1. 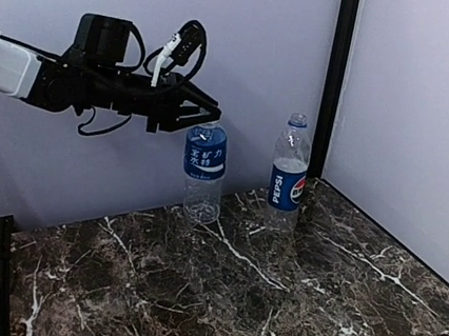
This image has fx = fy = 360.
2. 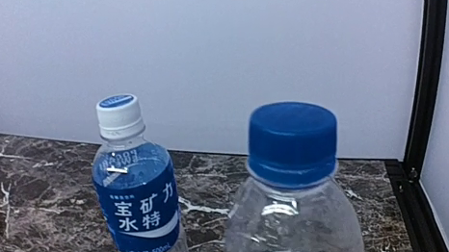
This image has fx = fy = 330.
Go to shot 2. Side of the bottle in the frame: left.
